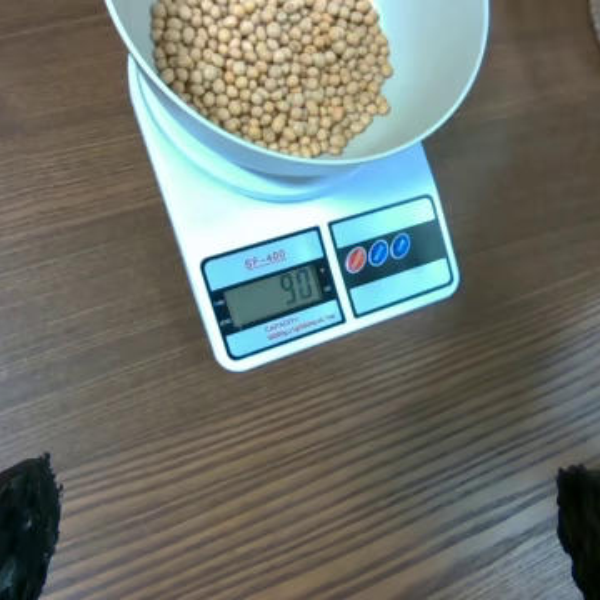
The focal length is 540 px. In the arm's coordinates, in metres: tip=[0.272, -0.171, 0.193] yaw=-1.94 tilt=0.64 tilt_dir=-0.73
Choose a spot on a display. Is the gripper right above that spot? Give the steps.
Display: at (284, 292)
Spot straight below the gripper: (220, 413)
Offset right in the image ≈ 0.030 m
Offset up in the image ≈ 0.064 m
Image right, in the arm's axes = (cos(yaw), sin(yaw)) = (cos(-1.94), sin(-1.94)) = (-0.361, -0.933)
Image up, in the arm's axes = (-sin(yaw), cos(yaw)) = (0.933, -0.361)
Move = offset right · image right + offset up · image up = 0.030 · (-0.361, -0.933) + 0.064 · (0.933, -0.361) = (0.049, -0.051) m
Target = tip + move = (0.272, -0.171) + (0.049, -0.051) = (0.321, -0.222) m
Distance to move = √(0.049² + (-0.051)²) = 0.071 m
Lined up (within 0.02 m)? 0.071 ≥ 0.02, so no
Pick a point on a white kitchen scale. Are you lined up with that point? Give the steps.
White kitchen scale: at (317, 255)
Spot straight below the gripper: (220, 413)
Offset right in the image ≈ 0.048 m
Offset up in the image ≈ 0.085 m
Image right, in the arm's axes = (cos(yaw), sin(yaw)) = (cos(-1.94), sin(-1.94)) = (-0.361, -0.933)
Image up, in the arm's axes = (-sin(yaw), cos(yaw)) = (0.933, -0.361)
Move = offset right · image right + offset up · image up = 0.048 · (-0.361, -0.933) + 0.085 · (0.933, -0.361) = (0.062, -0.075) m
Target = tip + move = (0.272, -0.171) + (0.062, -0.075) = (0.334, -0.246) m
Distance to move = √(0.062² + (-0.075)²) = 0.097 m
Lined up (within 0.02 m)? 0.097 ≥ 0.02, so no
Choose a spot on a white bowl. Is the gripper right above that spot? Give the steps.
White bowl: at (437, 30)
Spot straight below the gripper: (220, 413)
Offset right in the image ≈ 0.093 m
Offset up in the image ≈ 0.190 m
Image right, in the arm's axes = (cos(yaw), sin(yaw)) = (cos(-1.94), sin(-1.94)) = (-0.361, -0.933)
Image up, in the arm's axes = (-sin(yaw), cos(yaw)) = (0.933, -0.361)
Move = offset right · image right + offset up · image up = 0.093 · (-0.361, -0.933) + 0.190 · (0.933, -0.361) = (0.144, -0.155) m
Target = tip + move = (0.272, -0.171) + (0.144, -0.155) = (0.416, -0.326) m
Distance to move = √(0.144² + (-0.155)²) = 0.212 m
Lined up (within 0.02 m)? 0.212 ≥ 0.02, so no
